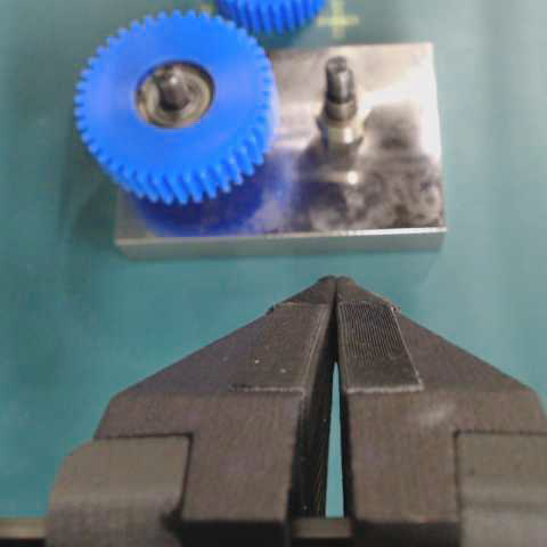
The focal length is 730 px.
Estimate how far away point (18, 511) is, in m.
0.295
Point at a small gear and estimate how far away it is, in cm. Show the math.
Location: (178, 94)
Endpoints: (103, 167), (258, 46)
Size in pixels = √((258 - 103)² + (167 - 46)²) = 197 px
Real size ≈ 7.8 cm
Distance from the camera = focal length · real size / size in pixels = 730 · 7.8 / 197 = 28.9 cm
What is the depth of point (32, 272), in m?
0.329
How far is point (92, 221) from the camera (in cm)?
33.7
